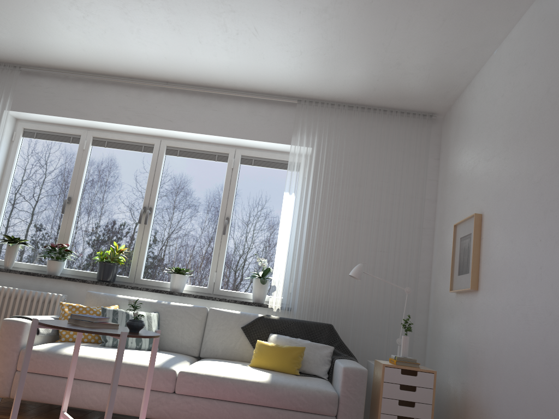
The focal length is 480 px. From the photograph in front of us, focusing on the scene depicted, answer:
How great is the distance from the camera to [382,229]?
4346mm

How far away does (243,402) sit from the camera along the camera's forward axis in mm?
3090

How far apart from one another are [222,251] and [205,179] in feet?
2.46

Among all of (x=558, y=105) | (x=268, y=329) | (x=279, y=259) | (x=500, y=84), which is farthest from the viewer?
(x=279, y=259)

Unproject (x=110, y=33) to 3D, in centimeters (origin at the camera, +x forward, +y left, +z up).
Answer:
(393, 137, 150)

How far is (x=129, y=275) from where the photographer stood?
461 cm

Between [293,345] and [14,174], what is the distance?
131 inches

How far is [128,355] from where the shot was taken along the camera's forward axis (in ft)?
10.8

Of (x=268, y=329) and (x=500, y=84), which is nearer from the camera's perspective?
(x=500, y=84)

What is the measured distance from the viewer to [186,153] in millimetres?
4865

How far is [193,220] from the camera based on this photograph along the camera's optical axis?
4.74m

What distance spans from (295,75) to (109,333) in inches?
110

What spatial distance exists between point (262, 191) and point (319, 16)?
74.4 inches

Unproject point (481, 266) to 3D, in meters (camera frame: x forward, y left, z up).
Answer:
(3.21, -1.34, -0.32)

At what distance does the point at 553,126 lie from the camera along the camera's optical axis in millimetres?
2501

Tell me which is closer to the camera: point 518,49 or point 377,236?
point 518,49

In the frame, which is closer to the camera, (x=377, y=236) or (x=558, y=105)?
(x=558, y=105)

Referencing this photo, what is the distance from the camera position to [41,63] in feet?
15.2

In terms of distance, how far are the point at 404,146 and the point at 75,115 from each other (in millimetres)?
3176

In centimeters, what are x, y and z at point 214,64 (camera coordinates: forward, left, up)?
(422, 56, 134)

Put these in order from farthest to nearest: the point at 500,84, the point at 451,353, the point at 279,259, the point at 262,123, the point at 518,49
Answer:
the point at 262,123 > the point at 279,259 > the point at 451,353 > the point at 500,84 > the point at 518,49

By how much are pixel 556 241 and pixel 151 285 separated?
11.3ft

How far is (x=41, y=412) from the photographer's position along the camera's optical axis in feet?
10.8
